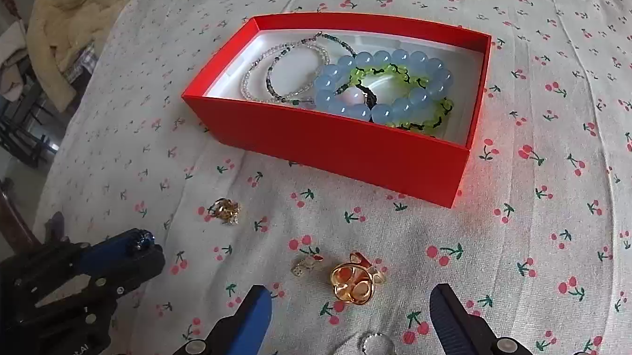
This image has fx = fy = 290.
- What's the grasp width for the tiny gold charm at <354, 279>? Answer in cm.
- 2.4 cm
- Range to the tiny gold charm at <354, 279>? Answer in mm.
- 145 mm
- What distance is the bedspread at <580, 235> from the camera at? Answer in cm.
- 13.0 cm
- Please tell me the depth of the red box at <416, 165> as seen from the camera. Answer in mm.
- 128 mm
